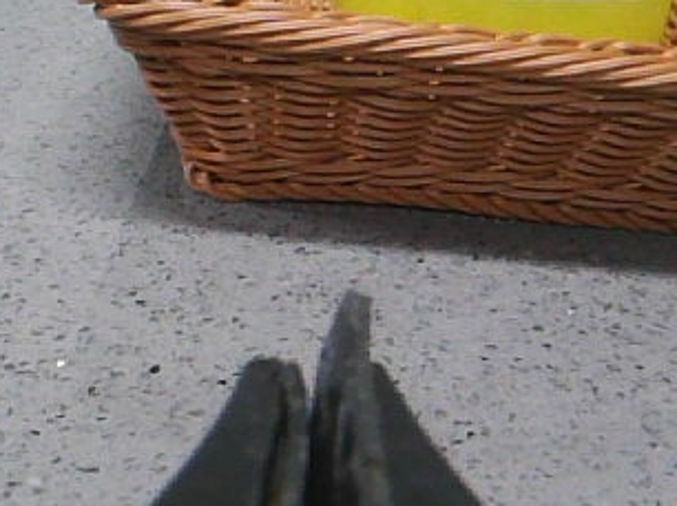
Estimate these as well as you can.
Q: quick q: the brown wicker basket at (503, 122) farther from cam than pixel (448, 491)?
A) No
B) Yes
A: B) Yes
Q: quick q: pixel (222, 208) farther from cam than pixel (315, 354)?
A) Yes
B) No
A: A) Yes
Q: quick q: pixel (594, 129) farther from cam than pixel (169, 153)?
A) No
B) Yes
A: A) No
